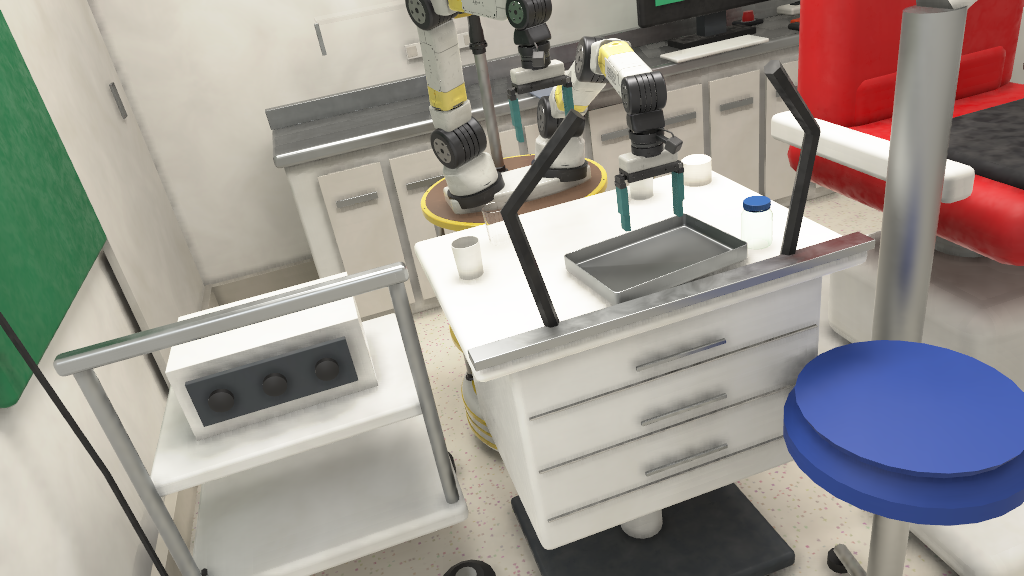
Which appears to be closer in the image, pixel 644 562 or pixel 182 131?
pixel 644 562

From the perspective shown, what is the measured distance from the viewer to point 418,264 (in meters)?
3.30

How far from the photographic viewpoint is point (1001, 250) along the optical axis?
5.386ft

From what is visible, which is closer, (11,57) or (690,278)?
(690,278)

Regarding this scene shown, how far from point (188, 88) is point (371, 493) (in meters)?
2.40

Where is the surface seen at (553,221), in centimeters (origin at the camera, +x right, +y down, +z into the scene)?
(10.5, -16.8, 179.7)

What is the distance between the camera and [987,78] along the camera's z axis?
2.24 meters

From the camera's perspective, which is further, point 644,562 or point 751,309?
point 644,562

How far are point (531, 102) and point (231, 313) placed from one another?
2.02 metres

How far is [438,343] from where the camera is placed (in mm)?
3174

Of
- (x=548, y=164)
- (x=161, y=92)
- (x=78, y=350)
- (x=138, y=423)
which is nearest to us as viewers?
(x=548, y=164)

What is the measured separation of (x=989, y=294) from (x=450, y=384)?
1.86 metres

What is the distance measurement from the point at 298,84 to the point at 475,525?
7.794 feet

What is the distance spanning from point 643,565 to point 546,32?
4.528ft

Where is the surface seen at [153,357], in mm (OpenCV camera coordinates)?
(-1402, 272, 2783)

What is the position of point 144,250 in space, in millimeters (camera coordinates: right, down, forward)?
(-1484, -151, 2875)

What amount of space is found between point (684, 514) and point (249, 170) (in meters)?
2.71

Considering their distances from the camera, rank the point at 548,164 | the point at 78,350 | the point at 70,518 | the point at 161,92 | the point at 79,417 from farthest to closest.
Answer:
the point at 161,92
the point at 79,417
the point at 70,518
the point at 78,350
the point at 548,164

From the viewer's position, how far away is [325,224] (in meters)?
3.12

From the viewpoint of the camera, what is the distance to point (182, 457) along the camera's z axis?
164.3cm

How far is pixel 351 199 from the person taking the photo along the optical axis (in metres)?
3.06

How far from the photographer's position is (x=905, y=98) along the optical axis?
1.45 metres

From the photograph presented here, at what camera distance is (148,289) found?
2780mm
